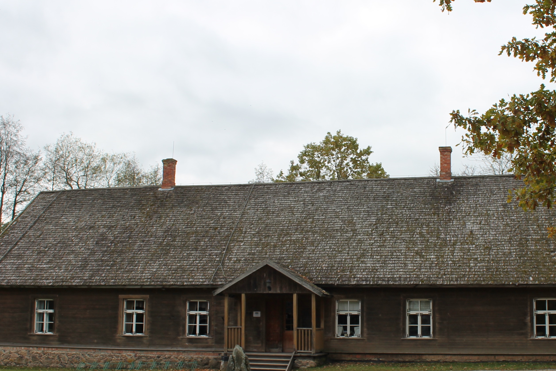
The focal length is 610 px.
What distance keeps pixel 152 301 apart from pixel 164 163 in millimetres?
7348

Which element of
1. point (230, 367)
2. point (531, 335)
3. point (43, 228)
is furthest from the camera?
point (43, 228)

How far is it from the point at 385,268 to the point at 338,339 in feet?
10.1

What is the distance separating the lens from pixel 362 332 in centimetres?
2129

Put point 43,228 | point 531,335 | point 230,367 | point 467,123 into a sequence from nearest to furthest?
1. point 467,123
2. point 230,367
3. point 531,335
4. point 43,228

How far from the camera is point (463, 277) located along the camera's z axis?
20218mm

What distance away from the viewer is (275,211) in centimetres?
2536

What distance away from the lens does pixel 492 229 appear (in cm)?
2188

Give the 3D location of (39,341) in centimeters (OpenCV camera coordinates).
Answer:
(-914, 607, 2417)

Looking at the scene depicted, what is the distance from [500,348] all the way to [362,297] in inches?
200

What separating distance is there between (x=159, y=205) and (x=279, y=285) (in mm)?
8574

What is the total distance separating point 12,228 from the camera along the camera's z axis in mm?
27447

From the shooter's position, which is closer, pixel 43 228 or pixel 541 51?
pixel 541 51

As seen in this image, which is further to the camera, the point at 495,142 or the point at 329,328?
the point at 329,328

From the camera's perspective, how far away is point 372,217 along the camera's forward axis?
23.7 m

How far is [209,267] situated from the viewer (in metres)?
22.7

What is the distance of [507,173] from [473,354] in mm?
12600

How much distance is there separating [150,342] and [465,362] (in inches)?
453

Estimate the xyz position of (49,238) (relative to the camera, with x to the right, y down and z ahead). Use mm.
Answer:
(-9444, 2266, 26317)

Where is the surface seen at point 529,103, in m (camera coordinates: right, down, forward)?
(3.11, -1.01, 7.30)

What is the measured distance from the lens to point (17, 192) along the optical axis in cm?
3963

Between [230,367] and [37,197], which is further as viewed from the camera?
[37,197]

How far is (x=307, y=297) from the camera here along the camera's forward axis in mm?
22062
